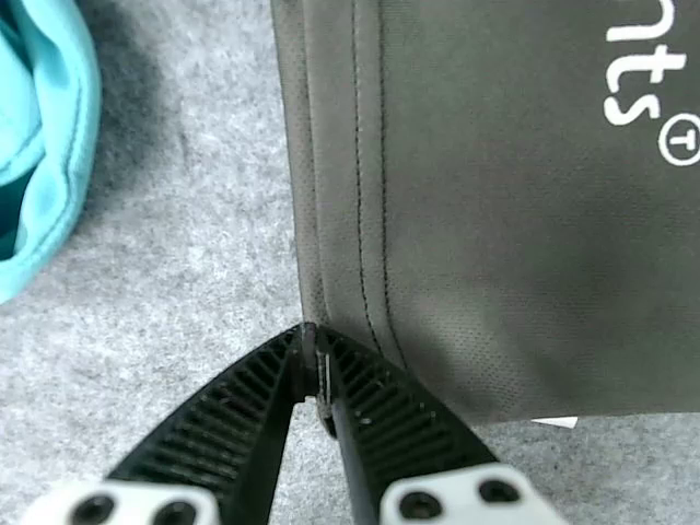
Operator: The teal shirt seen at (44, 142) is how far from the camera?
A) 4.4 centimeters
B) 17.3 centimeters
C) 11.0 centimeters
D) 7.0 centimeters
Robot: C
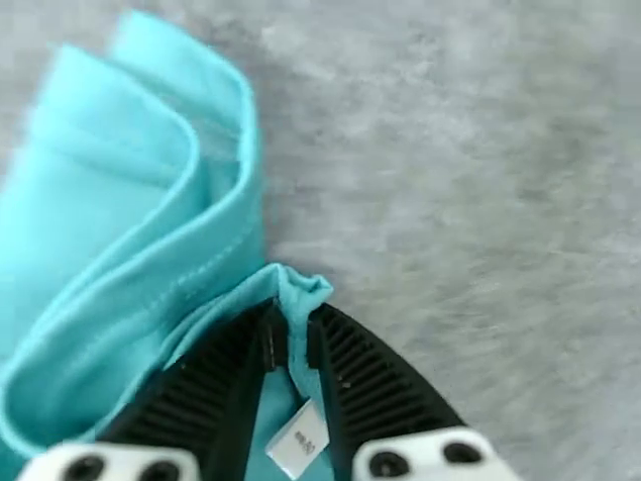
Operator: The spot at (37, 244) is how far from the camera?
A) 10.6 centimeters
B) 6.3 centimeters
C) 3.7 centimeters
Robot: A
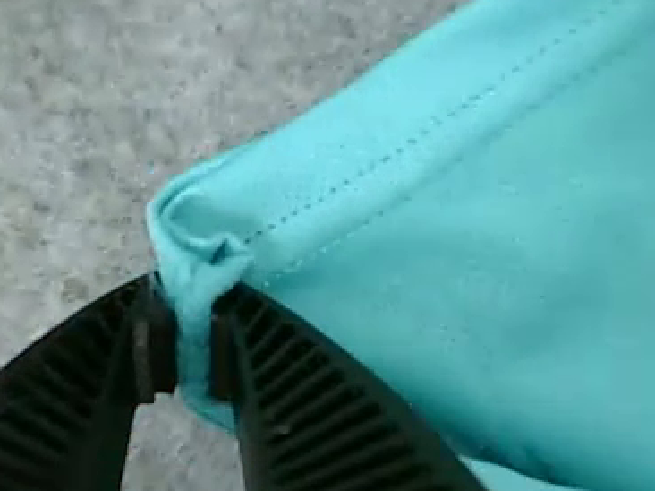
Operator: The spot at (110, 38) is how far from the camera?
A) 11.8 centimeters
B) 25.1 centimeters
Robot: A
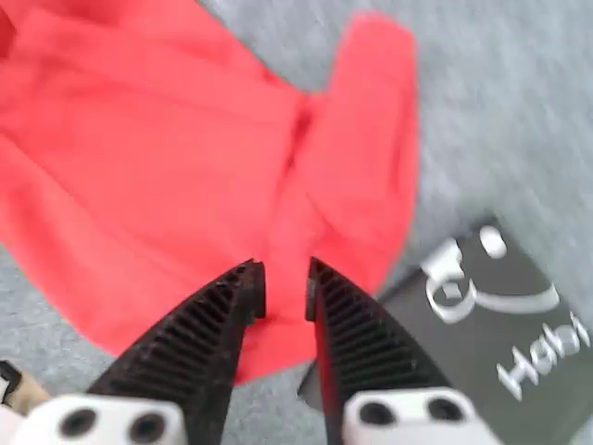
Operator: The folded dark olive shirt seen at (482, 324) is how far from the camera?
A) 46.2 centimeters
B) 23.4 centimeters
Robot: B
